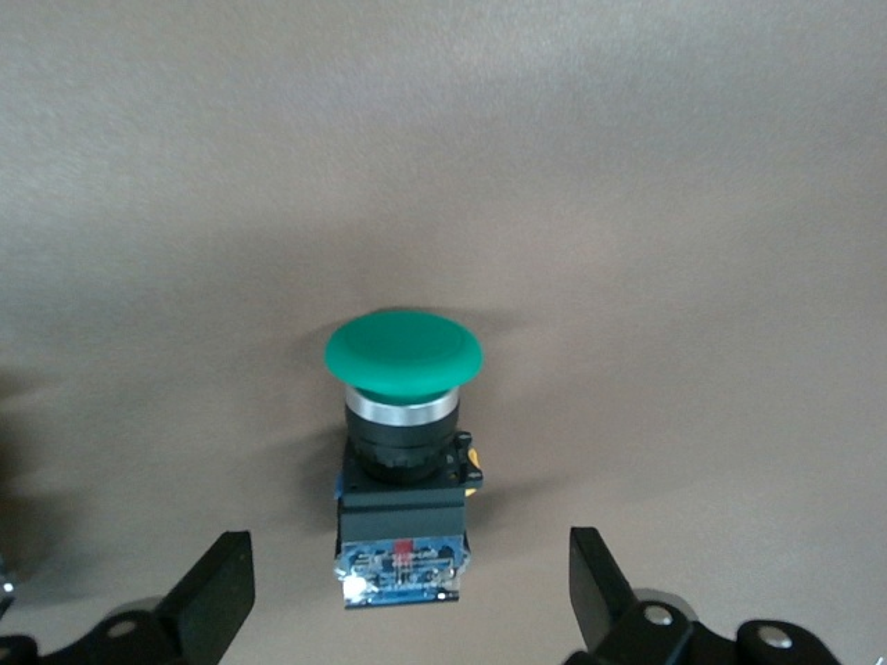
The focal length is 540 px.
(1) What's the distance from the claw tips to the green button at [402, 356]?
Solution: 6.9 cm
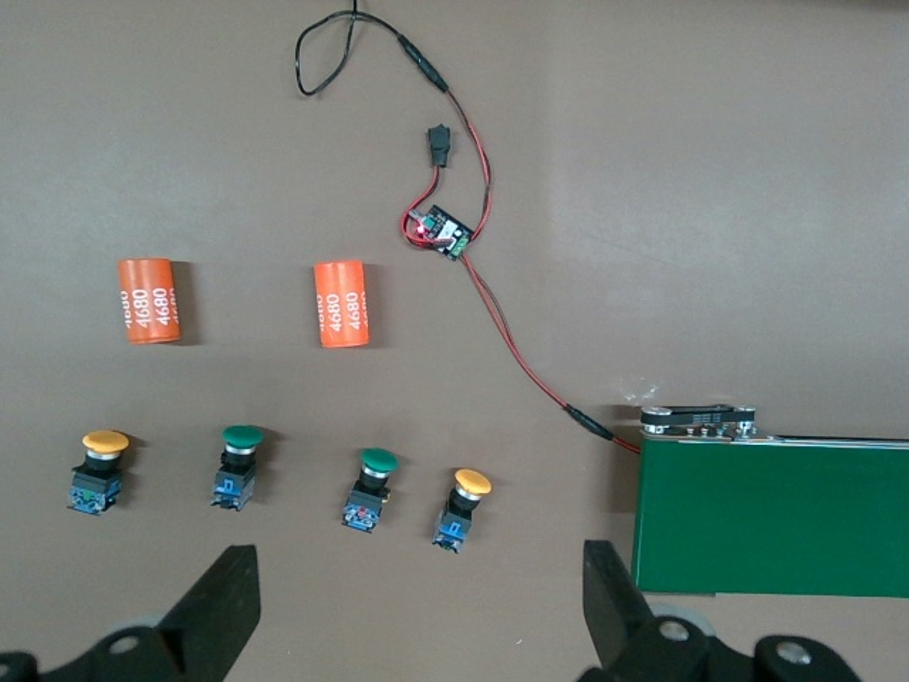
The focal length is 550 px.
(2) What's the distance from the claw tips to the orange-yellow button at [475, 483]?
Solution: 39.5 cm
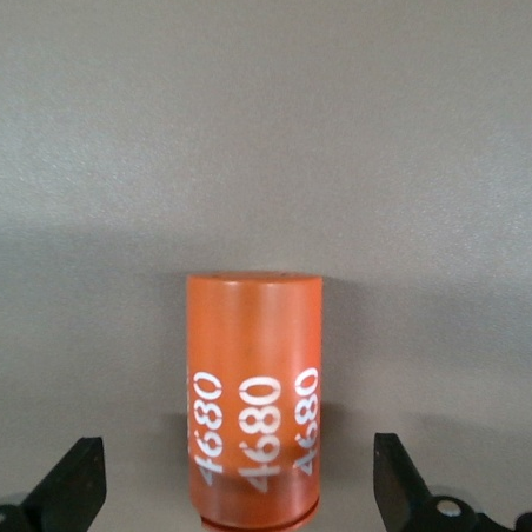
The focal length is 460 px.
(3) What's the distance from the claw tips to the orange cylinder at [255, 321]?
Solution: 5.4 cm
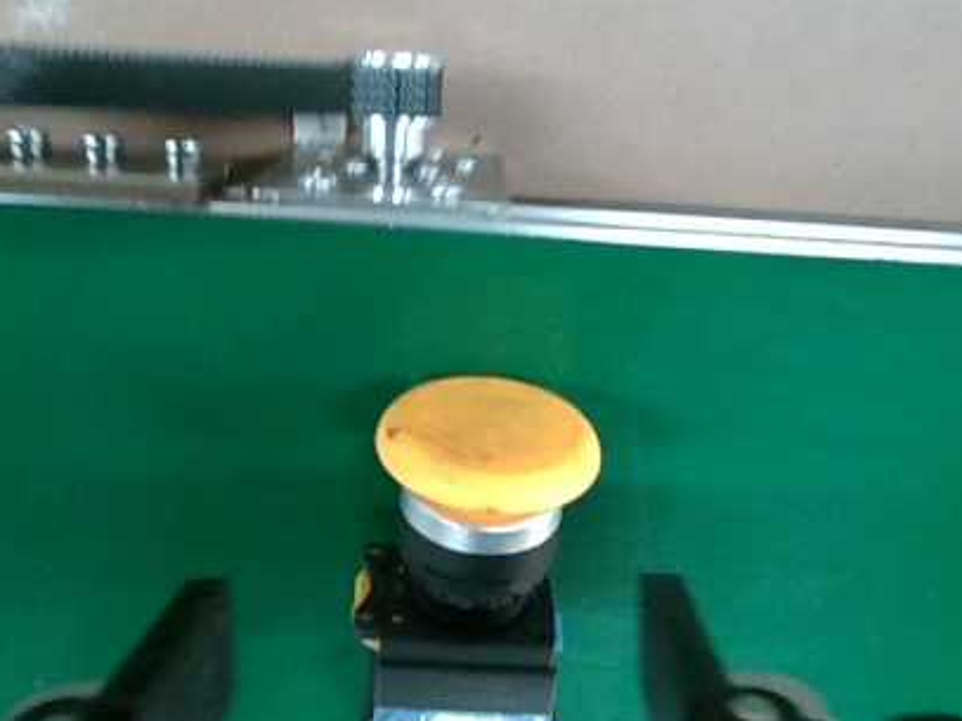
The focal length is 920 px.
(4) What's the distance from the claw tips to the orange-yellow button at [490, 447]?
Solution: 3.2 cm
